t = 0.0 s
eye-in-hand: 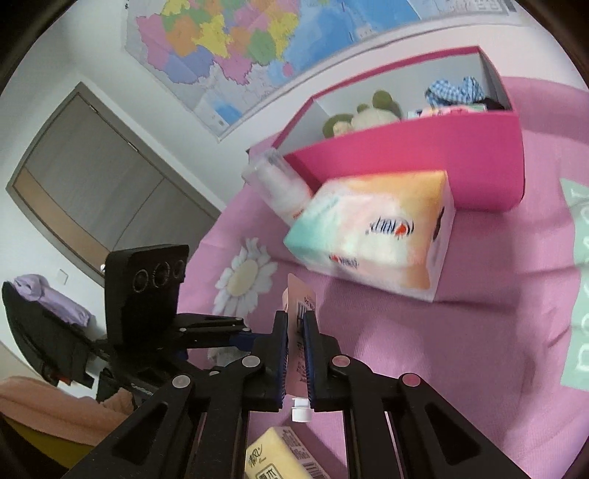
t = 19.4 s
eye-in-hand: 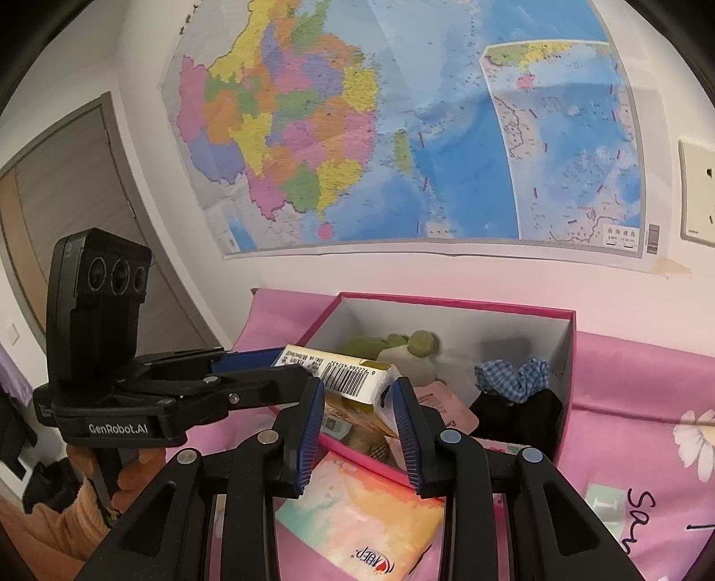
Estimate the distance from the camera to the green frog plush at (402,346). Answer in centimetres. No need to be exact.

30

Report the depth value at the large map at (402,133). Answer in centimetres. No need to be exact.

23

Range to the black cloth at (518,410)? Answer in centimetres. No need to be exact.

19

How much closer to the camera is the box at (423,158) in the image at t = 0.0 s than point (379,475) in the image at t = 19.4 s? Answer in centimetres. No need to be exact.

6

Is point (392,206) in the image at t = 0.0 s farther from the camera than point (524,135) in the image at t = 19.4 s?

No

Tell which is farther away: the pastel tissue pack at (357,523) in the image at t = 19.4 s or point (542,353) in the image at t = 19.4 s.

point (542,353) in the image at t = 19.4 s

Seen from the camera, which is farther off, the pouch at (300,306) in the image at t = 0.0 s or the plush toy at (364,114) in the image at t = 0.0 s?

plush toy

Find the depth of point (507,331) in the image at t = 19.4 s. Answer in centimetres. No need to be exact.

24

